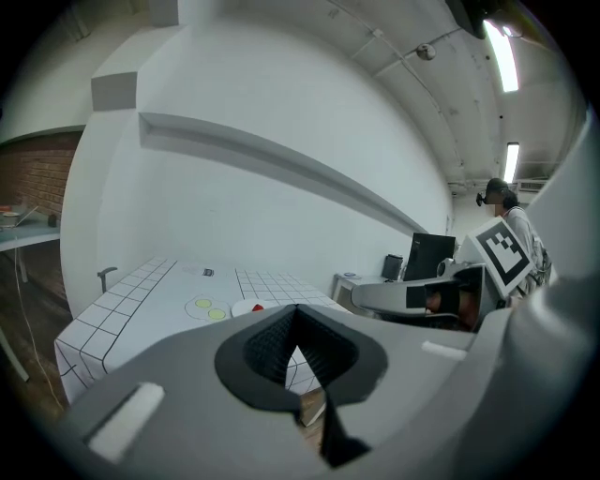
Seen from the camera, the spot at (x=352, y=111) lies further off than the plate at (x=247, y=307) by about 50.1 cm.
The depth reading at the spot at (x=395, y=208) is 127.9 cm.
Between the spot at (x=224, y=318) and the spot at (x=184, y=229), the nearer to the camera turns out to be the spot at (x=224, y=318).
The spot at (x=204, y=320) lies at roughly 27.9 cm from the camera.
